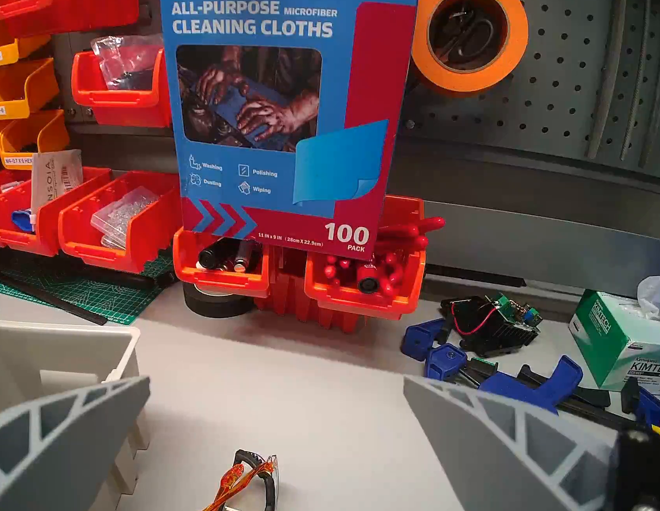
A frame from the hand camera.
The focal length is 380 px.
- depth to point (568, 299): 580 millimetres
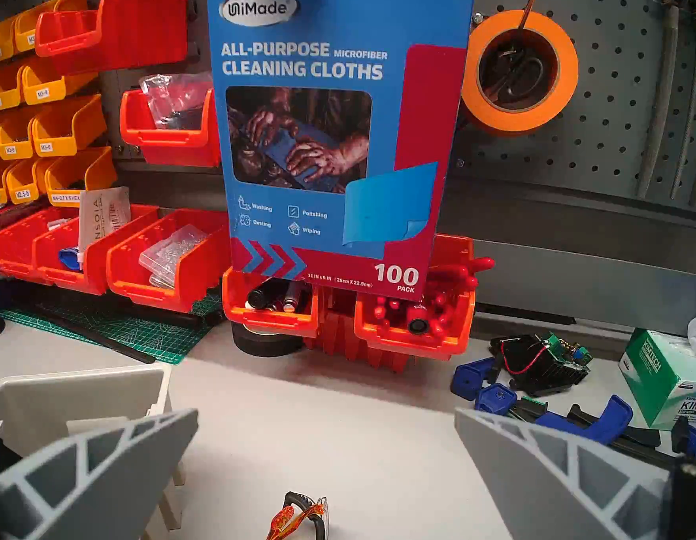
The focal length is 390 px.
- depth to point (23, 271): 464 millimetres
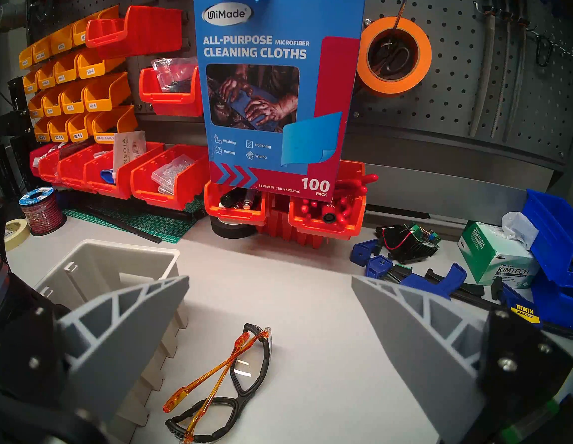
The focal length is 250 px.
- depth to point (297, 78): 249 millimetres
